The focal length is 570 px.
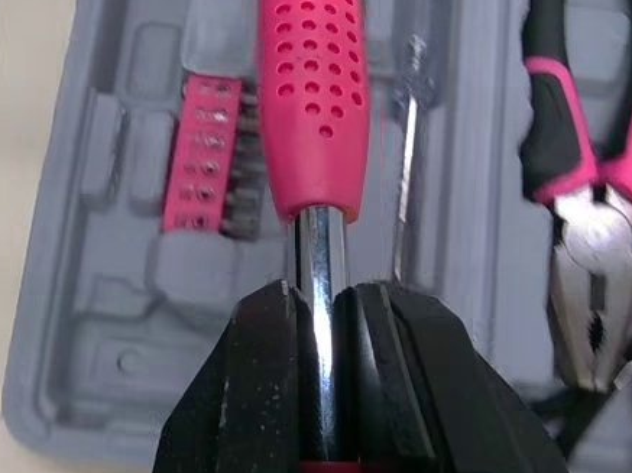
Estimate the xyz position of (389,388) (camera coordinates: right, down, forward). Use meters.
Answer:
(0.008, 0.018, 0.065)

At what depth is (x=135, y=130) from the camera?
159 mm

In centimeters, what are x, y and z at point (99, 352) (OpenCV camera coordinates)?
(-6.0, 3.2, 15.1)

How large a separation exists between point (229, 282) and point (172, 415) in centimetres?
8.5

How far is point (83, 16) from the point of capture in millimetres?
158

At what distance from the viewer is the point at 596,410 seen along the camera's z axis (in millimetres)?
160

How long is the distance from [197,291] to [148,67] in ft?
0.23

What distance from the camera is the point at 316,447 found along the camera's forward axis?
77mm

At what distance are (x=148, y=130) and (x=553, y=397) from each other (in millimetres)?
136

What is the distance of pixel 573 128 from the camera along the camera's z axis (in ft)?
0.55

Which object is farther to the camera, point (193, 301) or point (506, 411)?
point (193, 301)

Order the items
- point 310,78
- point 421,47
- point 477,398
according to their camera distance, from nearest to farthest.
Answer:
point 477,398 < point 310,78 < point 421,47

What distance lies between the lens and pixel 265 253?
0.502 feet

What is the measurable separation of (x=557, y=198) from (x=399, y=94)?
0.06m

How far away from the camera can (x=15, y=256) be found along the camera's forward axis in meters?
0.16

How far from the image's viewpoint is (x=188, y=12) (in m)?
0.16

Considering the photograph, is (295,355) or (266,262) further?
(266,262)

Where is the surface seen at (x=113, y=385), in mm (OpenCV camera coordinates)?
(-55, 41, 149)

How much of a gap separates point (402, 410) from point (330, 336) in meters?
0.03

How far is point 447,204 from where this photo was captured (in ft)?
0.53

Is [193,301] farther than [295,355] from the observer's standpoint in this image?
Yes

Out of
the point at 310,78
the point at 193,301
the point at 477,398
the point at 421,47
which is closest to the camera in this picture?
the point at 477,398

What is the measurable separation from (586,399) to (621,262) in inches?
1.60
